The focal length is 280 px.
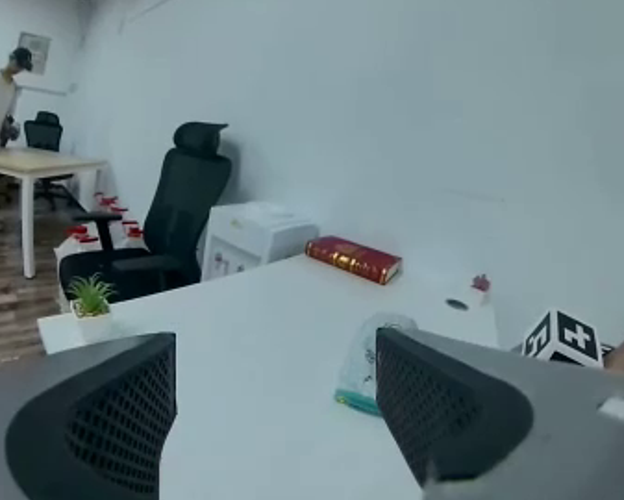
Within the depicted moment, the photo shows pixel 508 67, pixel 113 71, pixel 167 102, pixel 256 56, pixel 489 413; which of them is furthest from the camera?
pixel 113 71

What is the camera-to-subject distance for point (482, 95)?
0.720 metres

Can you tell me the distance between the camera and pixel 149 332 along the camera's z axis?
0.409 m

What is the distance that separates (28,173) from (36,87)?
10.487 feet

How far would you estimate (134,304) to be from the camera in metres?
0.460

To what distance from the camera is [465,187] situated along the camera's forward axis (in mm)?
807

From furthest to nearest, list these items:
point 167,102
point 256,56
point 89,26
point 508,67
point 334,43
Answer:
1. point 89,26
2. point 167,102
3. point 256,56
4. point 334,43
5. point 508,67

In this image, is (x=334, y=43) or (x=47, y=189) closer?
(x=334, y=43)

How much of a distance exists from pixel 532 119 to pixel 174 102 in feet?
6.106

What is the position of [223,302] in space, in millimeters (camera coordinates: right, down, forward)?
(-178, 111, 559)

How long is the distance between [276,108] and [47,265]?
204.4cm

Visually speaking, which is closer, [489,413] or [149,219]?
[489,413]

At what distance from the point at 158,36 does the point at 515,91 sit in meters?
2.348

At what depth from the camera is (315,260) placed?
921mm

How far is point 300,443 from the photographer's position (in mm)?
305

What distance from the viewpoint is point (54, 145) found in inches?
102.03

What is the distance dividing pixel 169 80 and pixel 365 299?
6.102 feet

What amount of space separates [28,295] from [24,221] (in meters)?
0.482

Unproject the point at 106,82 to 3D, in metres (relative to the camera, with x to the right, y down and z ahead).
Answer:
(-2.173, -1.698, 2.148)

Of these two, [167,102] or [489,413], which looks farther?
[167,102]

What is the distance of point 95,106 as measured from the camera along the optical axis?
2.337 m

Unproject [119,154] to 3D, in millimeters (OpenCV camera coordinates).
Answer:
(-1695, -787, 2030)

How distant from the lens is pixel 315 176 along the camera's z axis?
1075mm
